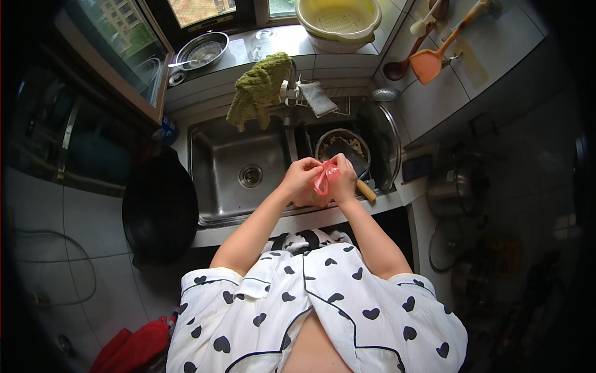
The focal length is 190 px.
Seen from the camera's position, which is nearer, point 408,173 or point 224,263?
point 224,263

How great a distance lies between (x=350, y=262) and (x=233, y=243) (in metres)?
0.219

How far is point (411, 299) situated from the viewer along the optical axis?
0.621 feet

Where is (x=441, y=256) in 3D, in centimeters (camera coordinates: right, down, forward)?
(60.7, 30.6, 55.9)

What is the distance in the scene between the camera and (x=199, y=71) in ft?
1.641

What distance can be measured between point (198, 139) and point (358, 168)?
25.66 inches

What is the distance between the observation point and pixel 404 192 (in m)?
0.627

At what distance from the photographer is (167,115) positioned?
2.030 feet

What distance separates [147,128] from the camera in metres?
0.433

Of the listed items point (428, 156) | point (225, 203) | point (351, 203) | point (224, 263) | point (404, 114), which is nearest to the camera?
point (224, 263)

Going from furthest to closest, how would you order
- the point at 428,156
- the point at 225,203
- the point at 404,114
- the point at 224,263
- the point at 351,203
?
the point at 225,203 > the point at 428,156 > the point at 404,114 > the point at 351,203 > the point at 224,263

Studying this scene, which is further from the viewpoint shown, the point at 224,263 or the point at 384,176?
the point at 384,176

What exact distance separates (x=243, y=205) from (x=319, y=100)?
54.6cm

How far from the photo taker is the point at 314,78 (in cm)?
66.1

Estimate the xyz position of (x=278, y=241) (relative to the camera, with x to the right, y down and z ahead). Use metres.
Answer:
(-0.042, 0.168, 0.513)

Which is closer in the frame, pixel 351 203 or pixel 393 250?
pixel 393 250

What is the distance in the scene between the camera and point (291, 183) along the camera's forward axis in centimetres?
42.4

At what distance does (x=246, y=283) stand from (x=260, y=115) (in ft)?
1.305

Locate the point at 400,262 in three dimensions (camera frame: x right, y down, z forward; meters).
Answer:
(0.213, 0.161, 0.311)

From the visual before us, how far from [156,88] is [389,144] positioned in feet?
2.720

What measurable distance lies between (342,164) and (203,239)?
0.511 meters

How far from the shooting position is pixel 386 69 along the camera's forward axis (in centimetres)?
49.2

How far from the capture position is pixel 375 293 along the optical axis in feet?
0.722
